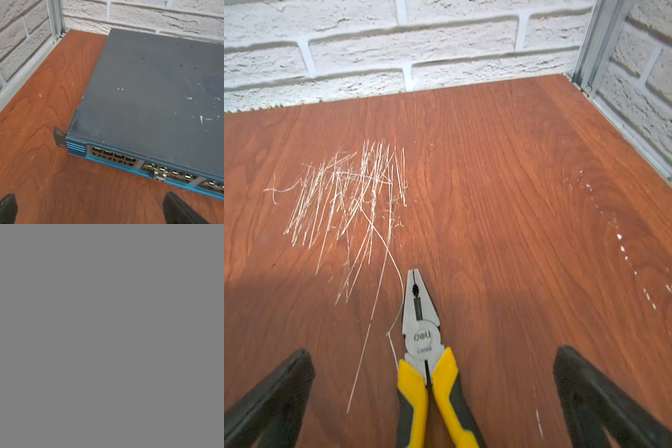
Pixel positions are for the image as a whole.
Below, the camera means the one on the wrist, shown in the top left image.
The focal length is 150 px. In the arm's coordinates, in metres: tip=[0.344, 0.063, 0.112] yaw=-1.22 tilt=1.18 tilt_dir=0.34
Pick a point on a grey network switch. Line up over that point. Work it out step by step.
Grey network switch: at (195, 102)
Where the gripper would land: (90, 223)
Offset right in the picture ≈ 0.154 m
Offset up in the picture ≈ 0.130 m
Picture right, in the arm's axes = (cos(yaw), sin(yaw)) = (cos(-1.22), sin(-1.22)) = (0.344, -0.939)
Picture up, in the arm's axes = (-sin(yaw), cos(yaw)) = (0.939, 0.344)
Move = offset right * picture right + offset up * picture up = 0.154 * (0.344, -0.939) + 0.130 * (0.939, 0.344) = (0.175, -0.100) m
Goal = tip + move = (0.344, 0.063) + (0.175, -0.100) = (0.519, -0.037) m
Distance to move = sqrt(0.175^2 + (-0.100)^2) = 0.202 m
Lined up already (within 0.02 m)? 0.202 >= 0.02, so no
